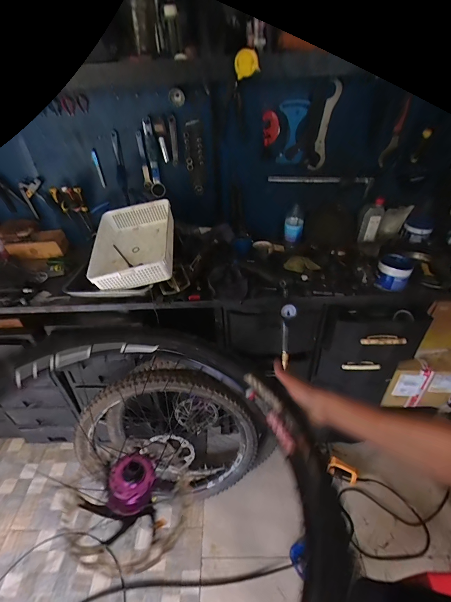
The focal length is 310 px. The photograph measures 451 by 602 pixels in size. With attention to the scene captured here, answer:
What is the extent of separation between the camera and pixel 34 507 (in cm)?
130.6

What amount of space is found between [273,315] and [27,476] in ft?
4.483

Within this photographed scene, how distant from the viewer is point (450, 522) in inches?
46.15

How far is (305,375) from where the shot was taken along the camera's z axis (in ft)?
3.974

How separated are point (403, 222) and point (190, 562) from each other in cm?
153.8

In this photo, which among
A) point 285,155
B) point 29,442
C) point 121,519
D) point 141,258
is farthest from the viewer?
point 29,442

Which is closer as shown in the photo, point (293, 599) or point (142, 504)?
point (142, 504)

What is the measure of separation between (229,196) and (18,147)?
2.497 feet

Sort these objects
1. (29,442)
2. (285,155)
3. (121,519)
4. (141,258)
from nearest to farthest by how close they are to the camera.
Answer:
1. (121,519)
2. (141,258)
3. (285,155)
4. (29,442)

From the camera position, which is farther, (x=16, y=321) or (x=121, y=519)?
(x=16, y=321)

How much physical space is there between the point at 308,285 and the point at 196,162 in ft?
1.937

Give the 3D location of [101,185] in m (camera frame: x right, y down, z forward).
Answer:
(-0.478, -0.443, 1.176)

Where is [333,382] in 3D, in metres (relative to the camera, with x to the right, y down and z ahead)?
(0.437, 0.329, 1.234)

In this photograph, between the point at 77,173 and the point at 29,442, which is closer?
the point at 77,173

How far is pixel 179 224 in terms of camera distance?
1.209 meters

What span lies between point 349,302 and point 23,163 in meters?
1.242

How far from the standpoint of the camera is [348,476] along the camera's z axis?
1262 millimetres

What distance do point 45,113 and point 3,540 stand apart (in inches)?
63.73

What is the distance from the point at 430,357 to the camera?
4.075 ft

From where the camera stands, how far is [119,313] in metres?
1.076

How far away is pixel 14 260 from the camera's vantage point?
47.38 inches

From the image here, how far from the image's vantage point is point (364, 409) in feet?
1.784

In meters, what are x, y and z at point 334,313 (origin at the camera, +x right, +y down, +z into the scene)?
(0.370, 0.044, 1.040)
